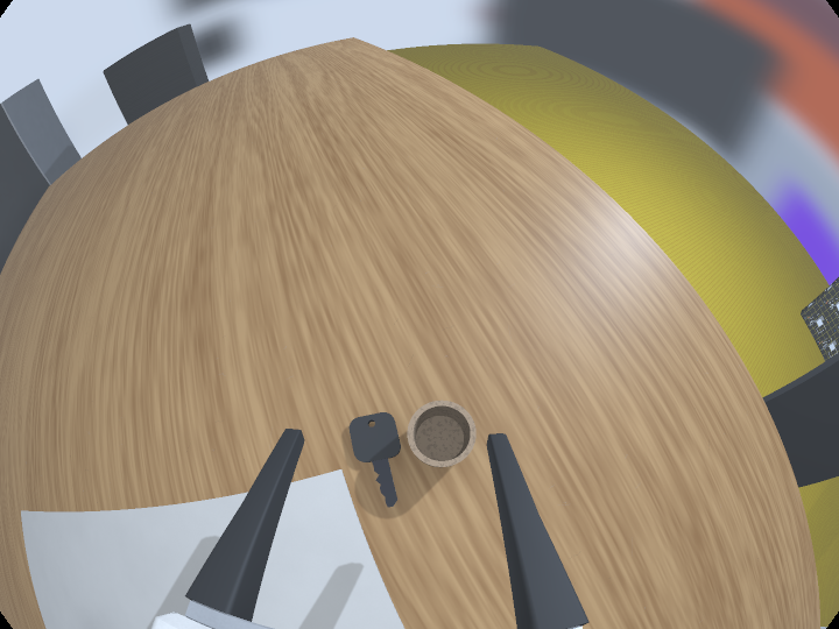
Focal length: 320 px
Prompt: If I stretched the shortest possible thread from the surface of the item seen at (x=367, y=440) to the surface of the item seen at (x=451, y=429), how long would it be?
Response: about 0.006 meters

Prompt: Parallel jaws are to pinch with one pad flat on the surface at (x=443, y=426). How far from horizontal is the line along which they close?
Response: about 90°

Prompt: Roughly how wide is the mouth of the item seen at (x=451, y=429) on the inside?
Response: about 0.027 meters

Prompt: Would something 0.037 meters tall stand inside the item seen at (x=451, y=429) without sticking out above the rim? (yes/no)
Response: no

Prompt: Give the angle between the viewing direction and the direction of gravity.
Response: about 30°

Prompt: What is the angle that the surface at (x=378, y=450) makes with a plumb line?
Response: about 90°

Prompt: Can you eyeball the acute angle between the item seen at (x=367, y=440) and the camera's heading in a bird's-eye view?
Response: about 13°

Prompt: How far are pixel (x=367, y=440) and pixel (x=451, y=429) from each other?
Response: about 0.045 meters

